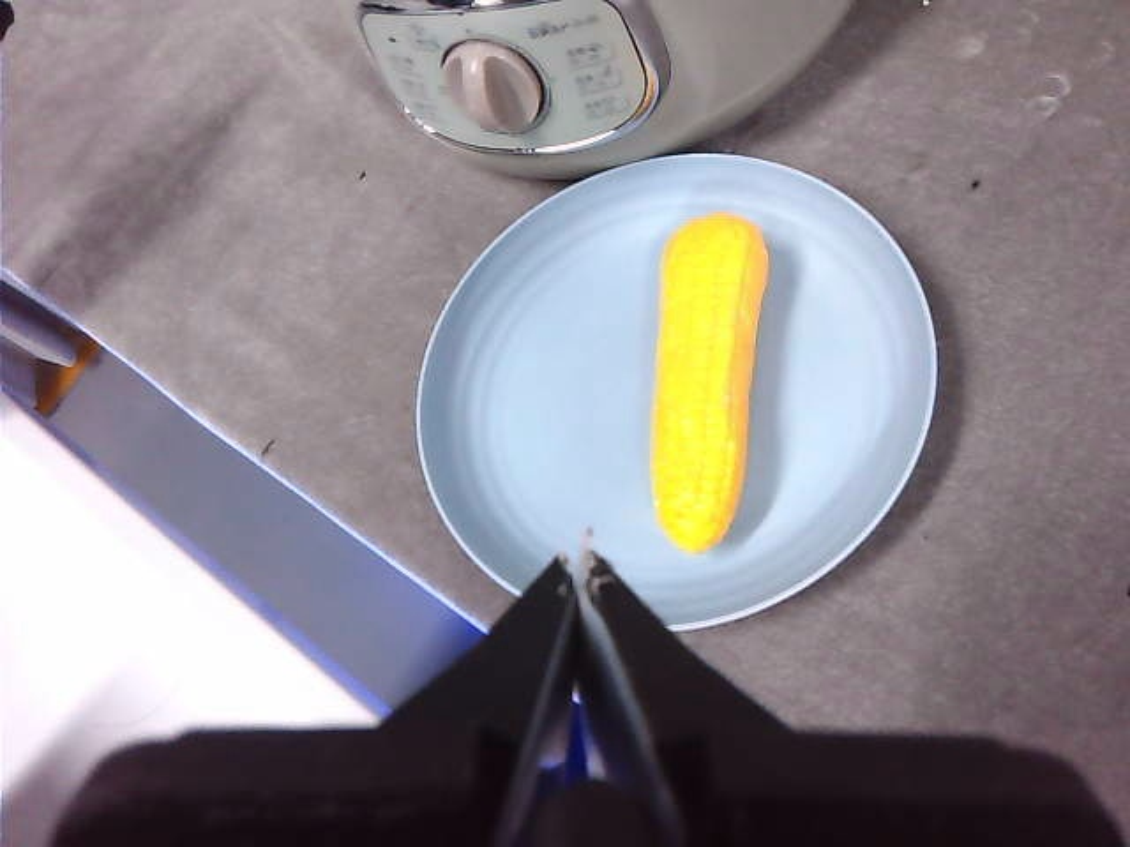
In the real world, the longest dimension of the yellow-orange corn seen at (710, 374) is about one hundred thirty-one millimetres.
Measured across, the yellow-orange corn seen at (710, 374) comes to thirty-five millimetres.
The depth at the light-blue plate seen at (514, 378) is three hundred forty-nine millimetres.
The distance of the light-blue plate seen at (514, 378) from the sage-green steamer seen at (742, 43) is about one hundred sixty-two millimetres.
